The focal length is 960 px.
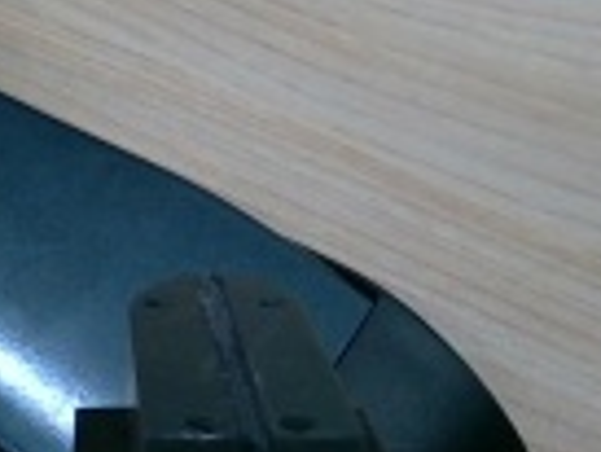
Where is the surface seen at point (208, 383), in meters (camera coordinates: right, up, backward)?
(-0.008, -0.014, -0.082)

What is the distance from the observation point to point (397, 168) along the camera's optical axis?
0.156m

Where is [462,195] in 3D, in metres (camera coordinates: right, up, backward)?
(0.024, 0.004, -0.152)

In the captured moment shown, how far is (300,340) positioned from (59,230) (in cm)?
5.6

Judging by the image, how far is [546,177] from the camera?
0.153 m

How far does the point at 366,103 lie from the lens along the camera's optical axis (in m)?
0.165

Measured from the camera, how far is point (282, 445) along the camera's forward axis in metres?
0.074

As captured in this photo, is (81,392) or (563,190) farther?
(563,190)

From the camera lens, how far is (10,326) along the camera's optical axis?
0.403ft

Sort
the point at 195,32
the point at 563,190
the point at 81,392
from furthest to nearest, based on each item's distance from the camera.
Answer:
1. the point at 195,32
2. the point at 563,190
3. the point at 81,392

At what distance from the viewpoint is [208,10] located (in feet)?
0.596

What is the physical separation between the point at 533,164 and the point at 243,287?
7.1 centimetres

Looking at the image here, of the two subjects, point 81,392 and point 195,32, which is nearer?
point 81,392

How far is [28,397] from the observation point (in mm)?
117

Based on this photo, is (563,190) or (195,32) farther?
(195,32)

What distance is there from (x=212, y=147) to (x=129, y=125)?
16mm

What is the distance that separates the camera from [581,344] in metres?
0.136

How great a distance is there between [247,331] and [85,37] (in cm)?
10.6

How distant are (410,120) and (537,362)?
47 millimetres

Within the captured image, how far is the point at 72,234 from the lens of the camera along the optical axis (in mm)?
132

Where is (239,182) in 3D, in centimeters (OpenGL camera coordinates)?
(-1.0, 0.7, -15.6)

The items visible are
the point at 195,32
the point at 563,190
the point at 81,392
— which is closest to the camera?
the point at 81,392
